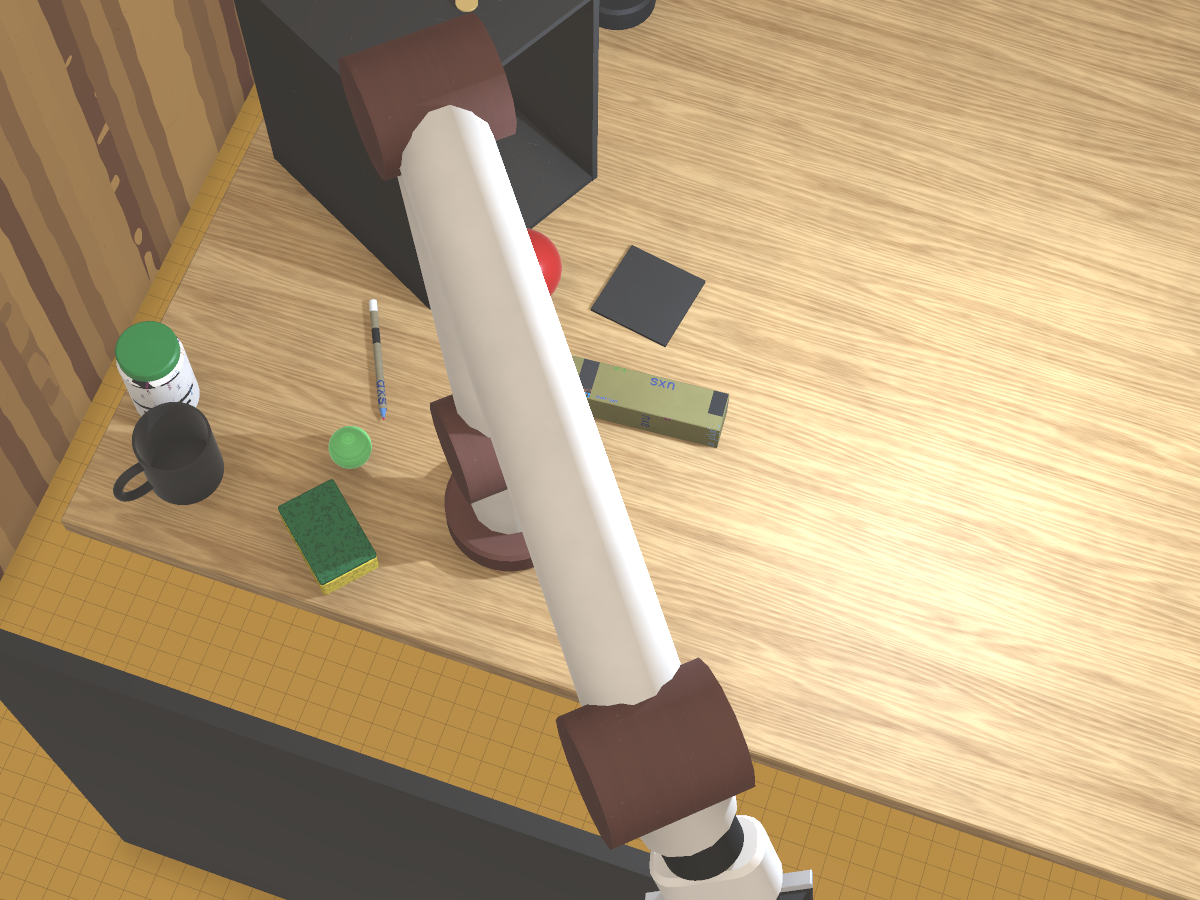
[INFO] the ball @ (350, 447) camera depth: 1.96 metres
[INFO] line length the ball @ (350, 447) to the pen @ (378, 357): 0.12 metres
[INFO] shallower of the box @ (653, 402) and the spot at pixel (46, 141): the box @ (653, 402)
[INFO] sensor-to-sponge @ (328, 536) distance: 1.92 metres
